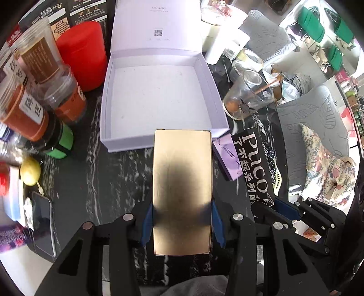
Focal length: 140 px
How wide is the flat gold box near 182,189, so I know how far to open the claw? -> The flat gold box near 182,189 is roughly 0.043 m across.
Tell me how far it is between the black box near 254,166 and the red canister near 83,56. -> The actual distance between the black box near 254,166 and the red canister near 83,56 is close to 0.319 m.
